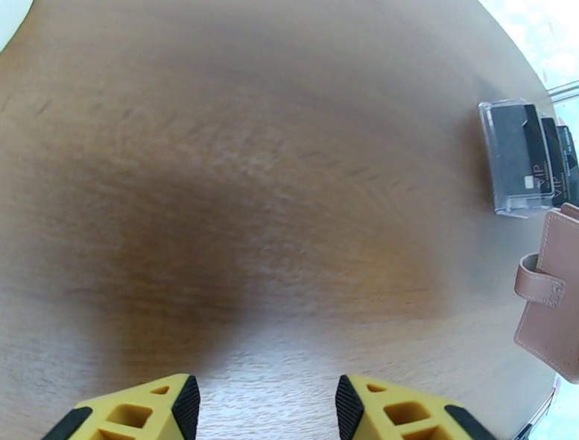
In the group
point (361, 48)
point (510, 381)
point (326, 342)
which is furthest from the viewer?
point (510, 381)

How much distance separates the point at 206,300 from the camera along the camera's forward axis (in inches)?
4.67

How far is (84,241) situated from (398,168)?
16.1 cm

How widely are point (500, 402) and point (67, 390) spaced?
379 mm

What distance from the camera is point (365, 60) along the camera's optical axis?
17.0 cm

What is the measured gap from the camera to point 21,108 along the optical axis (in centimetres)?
8.8

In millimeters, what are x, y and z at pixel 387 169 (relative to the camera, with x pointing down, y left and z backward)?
(-28, -54, -166)

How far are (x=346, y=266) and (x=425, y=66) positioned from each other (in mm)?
167

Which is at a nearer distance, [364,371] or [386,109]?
[364,371]

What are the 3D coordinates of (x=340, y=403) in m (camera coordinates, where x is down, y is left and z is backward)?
(0.056, -0.017, -0.084)

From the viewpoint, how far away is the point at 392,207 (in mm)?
165

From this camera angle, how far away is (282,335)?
13.2cm

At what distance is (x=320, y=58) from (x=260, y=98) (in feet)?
0.157

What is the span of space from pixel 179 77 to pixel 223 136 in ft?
0.112

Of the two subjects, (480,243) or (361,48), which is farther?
(480,243)

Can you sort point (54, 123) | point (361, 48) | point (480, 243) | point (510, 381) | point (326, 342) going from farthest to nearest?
point (510, 381) > point (480, 243) > point (361, 48) > point (326, 342) > point (54, 123)

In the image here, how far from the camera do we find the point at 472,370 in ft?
0.654

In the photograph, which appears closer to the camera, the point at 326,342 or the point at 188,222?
the point at 188,222

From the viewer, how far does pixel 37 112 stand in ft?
0.301

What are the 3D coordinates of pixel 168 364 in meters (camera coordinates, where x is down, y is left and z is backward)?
(0.057, 0.048, -0.109)

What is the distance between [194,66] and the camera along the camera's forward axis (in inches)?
4.89

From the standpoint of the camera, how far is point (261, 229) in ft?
0.432

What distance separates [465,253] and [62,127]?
0.247m
